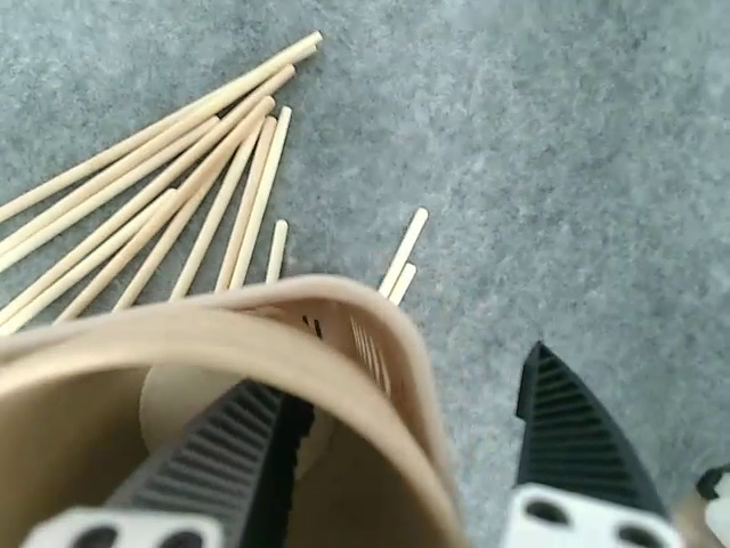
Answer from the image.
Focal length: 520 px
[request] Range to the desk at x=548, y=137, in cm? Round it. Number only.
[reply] 13
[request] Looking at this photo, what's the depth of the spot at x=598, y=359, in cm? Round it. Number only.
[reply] 15
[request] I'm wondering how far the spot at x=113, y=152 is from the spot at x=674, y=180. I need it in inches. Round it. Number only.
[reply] 6
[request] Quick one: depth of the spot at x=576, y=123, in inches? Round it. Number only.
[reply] 5
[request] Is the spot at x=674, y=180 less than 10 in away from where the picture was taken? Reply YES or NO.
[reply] YES
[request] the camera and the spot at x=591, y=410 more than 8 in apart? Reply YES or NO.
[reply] NO
